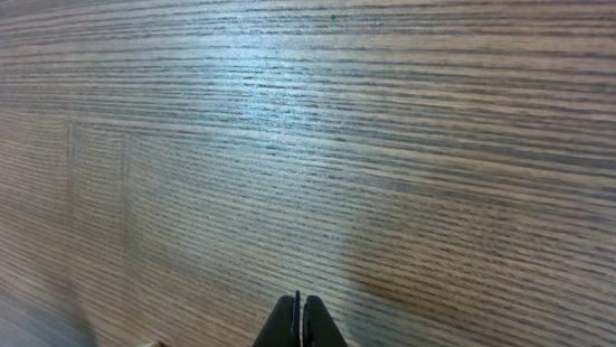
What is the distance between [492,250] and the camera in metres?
0.091

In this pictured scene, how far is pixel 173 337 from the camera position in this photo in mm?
142

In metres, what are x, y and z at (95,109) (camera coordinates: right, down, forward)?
(-0.088, -0.027, 0.148)

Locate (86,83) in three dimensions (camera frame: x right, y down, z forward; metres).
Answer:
(-0.092, -0.038, 0.149)

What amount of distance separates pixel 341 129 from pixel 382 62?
2.1 cm

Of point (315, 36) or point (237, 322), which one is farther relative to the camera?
point (237, 322)

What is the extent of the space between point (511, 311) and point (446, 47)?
68 mm

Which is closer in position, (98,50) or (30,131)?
(98,50)

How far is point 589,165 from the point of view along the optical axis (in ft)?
0.264

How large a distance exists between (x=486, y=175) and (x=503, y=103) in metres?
0.017

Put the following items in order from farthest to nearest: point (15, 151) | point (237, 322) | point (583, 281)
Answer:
1. point (15, 151)
2. point (237, 322)
3. point (583, 281)

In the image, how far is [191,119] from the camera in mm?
127

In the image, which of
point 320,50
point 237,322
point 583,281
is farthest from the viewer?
point 237,322

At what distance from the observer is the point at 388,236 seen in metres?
0.101

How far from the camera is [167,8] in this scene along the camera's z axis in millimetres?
127

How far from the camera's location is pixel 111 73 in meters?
0.142

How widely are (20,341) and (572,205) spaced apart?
0.260 metres

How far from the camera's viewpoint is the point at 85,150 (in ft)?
0.503

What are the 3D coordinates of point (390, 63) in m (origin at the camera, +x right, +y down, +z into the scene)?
(0.022, -0.029, 0.096)

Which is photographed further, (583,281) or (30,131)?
(30,131)

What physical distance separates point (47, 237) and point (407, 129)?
0.176 metres

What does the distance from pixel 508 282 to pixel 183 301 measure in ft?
0.363

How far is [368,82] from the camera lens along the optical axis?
0.099 m
